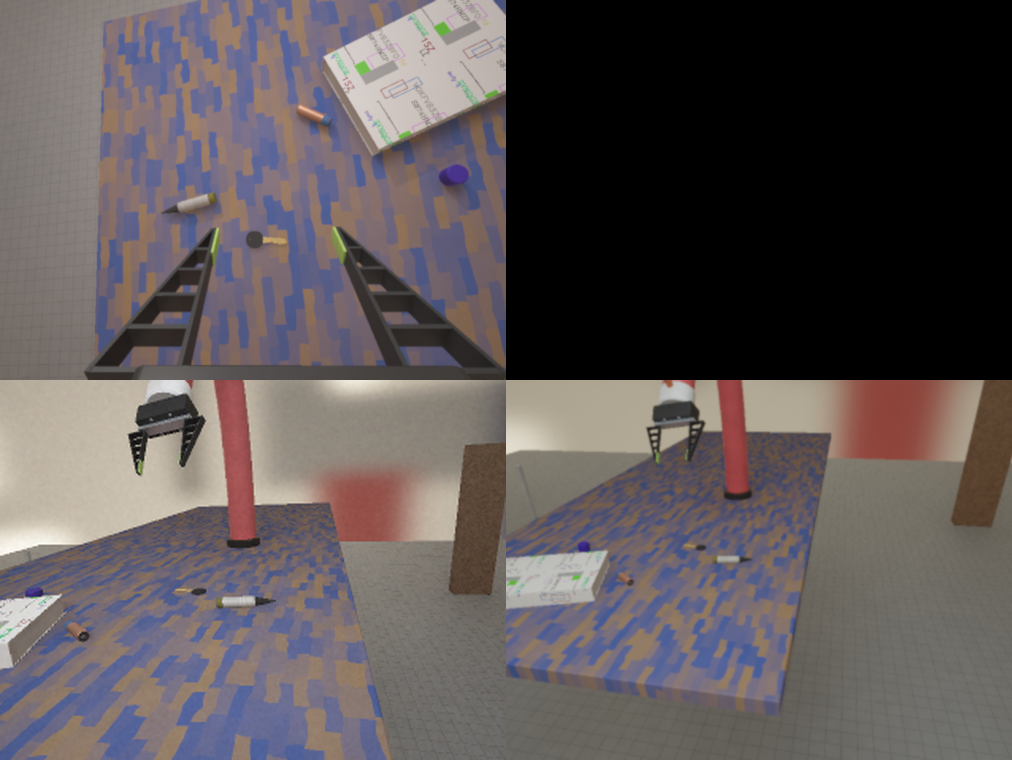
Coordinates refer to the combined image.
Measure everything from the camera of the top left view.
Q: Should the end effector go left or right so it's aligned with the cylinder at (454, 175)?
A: right
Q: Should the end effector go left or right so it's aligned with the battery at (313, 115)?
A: right
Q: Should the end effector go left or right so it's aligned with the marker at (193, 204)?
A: left
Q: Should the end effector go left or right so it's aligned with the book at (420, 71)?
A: right
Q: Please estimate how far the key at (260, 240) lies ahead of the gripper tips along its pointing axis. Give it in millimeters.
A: approximately 155 millimeters
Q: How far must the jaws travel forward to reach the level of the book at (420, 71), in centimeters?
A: approximately 24.2 centimeters
